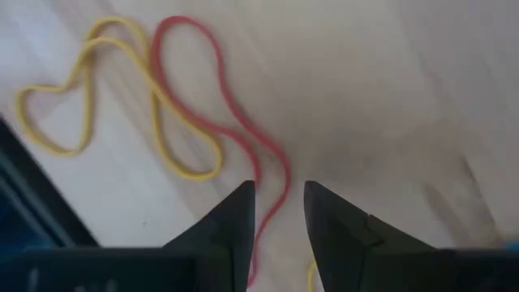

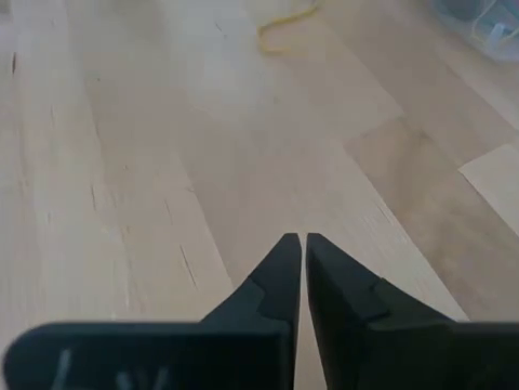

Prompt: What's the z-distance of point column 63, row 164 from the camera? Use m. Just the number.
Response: 0.240

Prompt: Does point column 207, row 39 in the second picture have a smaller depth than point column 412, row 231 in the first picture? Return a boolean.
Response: False

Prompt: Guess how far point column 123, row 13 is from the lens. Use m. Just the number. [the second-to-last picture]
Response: 0.112

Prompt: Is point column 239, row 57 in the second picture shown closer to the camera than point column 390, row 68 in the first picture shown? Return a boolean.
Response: False

